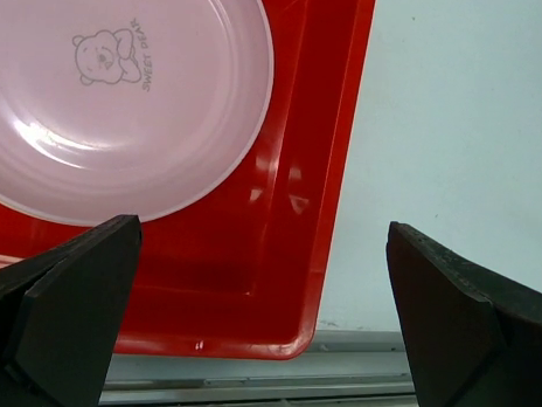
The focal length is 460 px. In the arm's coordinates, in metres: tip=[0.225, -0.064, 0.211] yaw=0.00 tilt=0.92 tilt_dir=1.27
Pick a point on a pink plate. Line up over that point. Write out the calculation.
Pink plate: pixel (88, 56)
Where the gripper would land: (190, 202)
Error right in the image ≈ -0.056 m
Error up in the image ≈ 0.084 m
Image right, in the arm's axes = (cos(yaw), sin(yaw)) = (cos(0.00), sin(0.00)) = (1.000, 0.000)
Image up, in the arm's axes = (-sin(yaw), cos(yaw)) = (0.000, 1.000)
Move = error right × image right + error up × image up = -0.056 × (1.000, 0.000) + 0.084 × (0.000, 1.000) = (-0.056, 0.084) m
New position = tip + move = (0.225, -0.064) + (-0.056, 0.084) = (0.169, 0.020) m
Length of the move = √((-0.056)² + 0.084²) = 0.101 m
Already lined up (within 0.02 m)? 0.101 ≥ 0.02, so no
